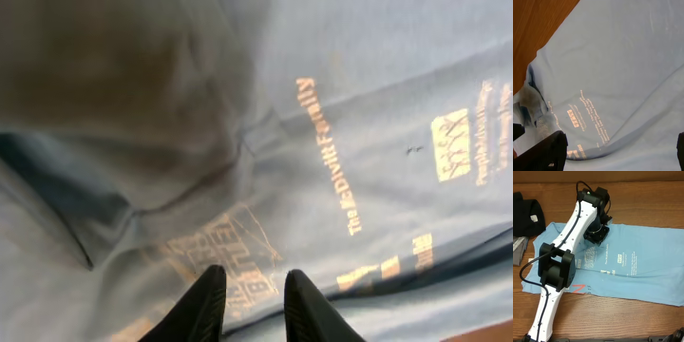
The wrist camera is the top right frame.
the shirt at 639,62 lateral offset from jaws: Right: 25 mm
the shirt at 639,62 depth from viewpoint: 257 mm
